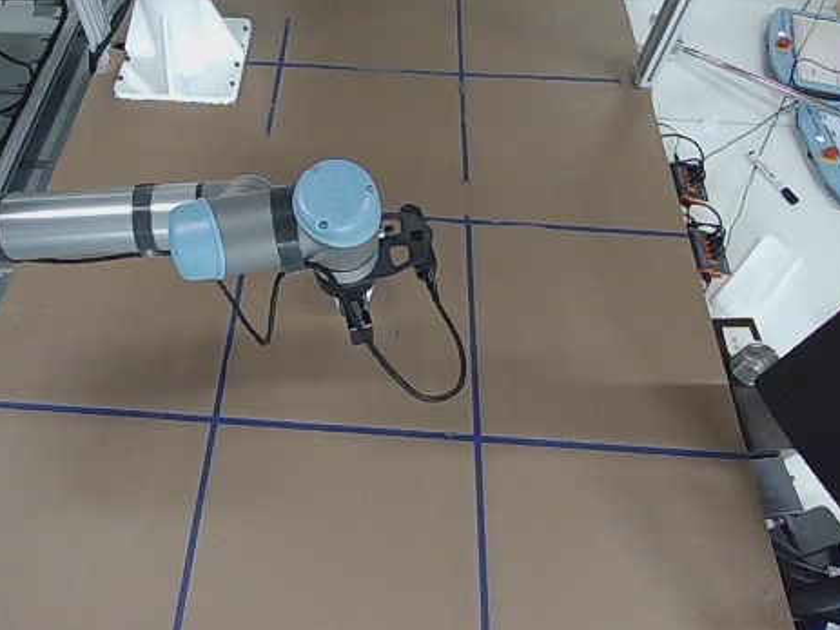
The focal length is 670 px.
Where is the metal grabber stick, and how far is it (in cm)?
(730, 68), 163.0 cm
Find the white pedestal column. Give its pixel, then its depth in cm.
(176, 46), 137.1 cm
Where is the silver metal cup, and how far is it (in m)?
(752, 360), 1.100 m
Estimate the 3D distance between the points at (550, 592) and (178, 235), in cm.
70.3
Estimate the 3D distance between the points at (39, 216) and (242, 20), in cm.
96.5
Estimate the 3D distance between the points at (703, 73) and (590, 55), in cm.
34.3
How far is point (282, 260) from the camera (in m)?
0.615
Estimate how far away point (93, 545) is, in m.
0.920
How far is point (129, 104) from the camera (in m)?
1.405
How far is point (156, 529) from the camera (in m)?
0.935
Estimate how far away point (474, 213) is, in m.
1.251
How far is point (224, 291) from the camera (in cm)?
115.0
